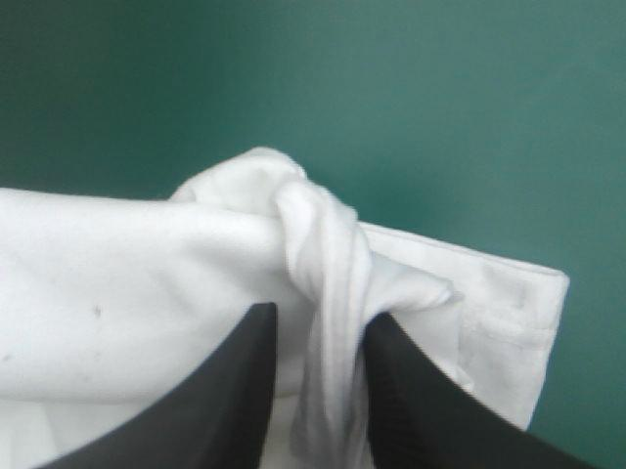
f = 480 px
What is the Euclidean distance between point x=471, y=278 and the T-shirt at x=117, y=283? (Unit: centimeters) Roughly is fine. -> Approx. 10 centimetres.
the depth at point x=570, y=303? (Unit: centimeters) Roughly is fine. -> Approx. 15 centimetres.
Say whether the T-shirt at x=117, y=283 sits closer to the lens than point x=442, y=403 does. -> No.
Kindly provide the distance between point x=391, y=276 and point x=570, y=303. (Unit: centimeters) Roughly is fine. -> Approx. 7 centimetres.
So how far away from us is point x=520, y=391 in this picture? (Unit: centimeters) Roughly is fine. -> Approx. 15 centimetres.
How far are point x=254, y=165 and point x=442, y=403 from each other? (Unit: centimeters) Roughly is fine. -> Approx. 8 centimetres.
